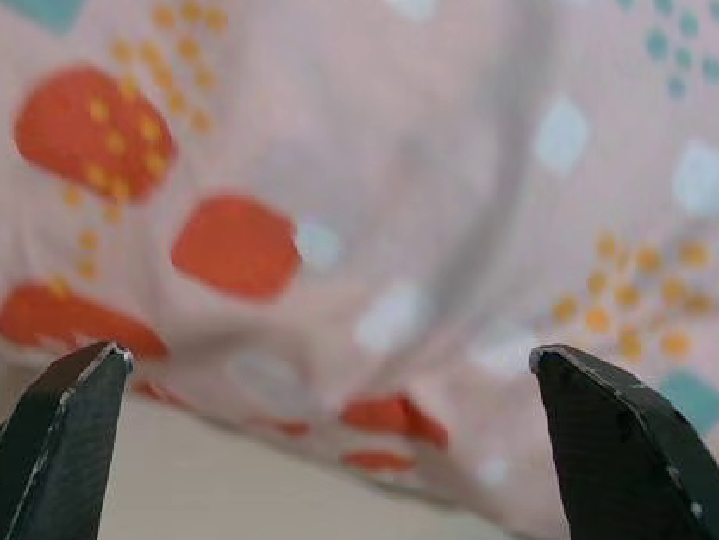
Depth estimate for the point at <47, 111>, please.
154 mm

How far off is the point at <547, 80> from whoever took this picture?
184 mm

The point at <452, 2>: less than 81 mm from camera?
no

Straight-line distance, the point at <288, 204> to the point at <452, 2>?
62 mm

